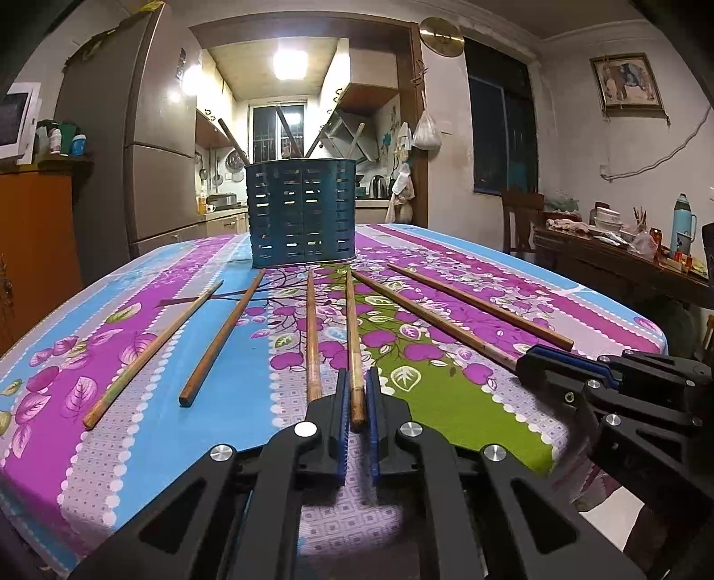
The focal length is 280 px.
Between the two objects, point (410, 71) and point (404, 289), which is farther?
point (410, 71)

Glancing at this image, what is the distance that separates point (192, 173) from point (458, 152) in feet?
5.056

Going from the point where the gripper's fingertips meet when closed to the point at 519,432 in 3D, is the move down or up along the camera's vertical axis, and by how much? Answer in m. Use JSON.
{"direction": "down", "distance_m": 0.022}

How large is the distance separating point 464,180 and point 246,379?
180.5 cm

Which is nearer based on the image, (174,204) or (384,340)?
(384,340)

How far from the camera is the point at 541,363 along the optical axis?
0.378 ft

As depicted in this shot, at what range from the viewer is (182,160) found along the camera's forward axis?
0.934m

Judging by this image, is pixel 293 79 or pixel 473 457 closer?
pixel 473 457

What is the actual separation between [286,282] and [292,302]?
5.9cm

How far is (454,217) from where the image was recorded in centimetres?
161.8

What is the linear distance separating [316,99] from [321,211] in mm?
3680

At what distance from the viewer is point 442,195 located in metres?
1.544

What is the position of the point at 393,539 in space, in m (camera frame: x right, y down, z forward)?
(0.012, 0.073, 0.062)

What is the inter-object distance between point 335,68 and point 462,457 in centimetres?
266.5

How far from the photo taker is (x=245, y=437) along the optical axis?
0.327ft

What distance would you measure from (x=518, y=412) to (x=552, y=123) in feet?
8.797

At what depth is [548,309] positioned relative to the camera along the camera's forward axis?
21.4cm

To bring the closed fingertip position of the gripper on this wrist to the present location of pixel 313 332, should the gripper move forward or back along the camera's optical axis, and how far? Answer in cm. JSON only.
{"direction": "forward", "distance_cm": 4.7}

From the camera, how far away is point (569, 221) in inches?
41.29

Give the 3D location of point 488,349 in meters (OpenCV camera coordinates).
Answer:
(0.083, 0.029, 0.157)

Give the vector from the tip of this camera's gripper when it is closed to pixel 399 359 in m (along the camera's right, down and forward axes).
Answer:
(0.025, -0.002, 0.025)

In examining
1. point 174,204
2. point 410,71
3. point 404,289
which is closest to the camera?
point 404,289

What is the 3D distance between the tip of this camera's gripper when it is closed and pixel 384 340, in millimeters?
51

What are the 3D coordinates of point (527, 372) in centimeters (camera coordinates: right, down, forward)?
(9.2, 3.7, 12.4)

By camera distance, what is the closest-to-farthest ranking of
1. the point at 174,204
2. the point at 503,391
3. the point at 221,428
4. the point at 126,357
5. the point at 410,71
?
the point at 221,428 < the point at 503,391 < the point at 126,357 < the point at 174,204 < the point at 410,71

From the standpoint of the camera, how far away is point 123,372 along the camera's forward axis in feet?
0.396

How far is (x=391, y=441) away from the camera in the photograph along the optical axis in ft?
0.258
